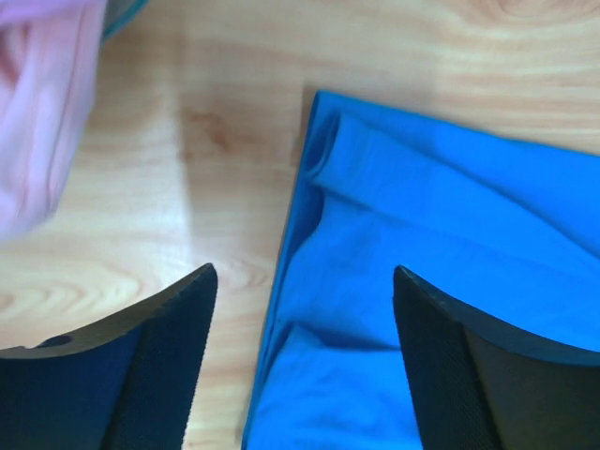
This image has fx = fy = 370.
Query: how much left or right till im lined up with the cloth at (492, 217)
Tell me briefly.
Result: Should be 11.5 cm to the right.
